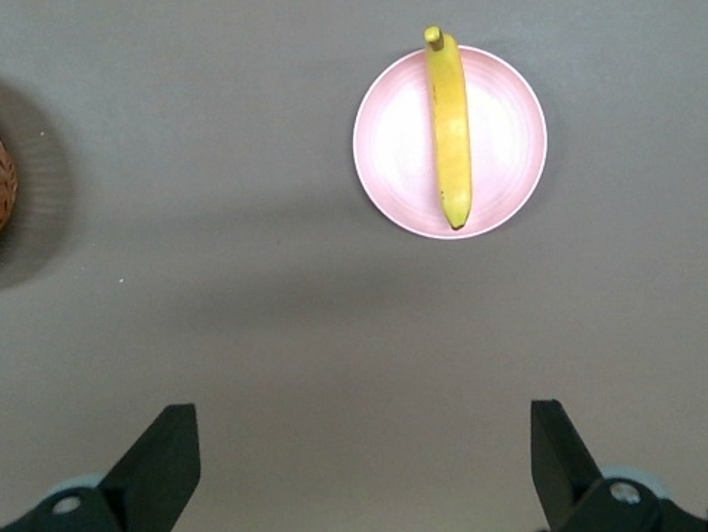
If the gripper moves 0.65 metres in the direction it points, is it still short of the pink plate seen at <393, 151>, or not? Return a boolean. false
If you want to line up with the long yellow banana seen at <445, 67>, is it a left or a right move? right
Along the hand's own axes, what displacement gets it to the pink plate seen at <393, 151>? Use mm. 6 millimetres to the right, 66 millimetres up and 439 millimetres forward
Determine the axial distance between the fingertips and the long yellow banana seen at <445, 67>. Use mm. 376 millimetres
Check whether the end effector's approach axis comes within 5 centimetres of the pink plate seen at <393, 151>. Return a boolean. false
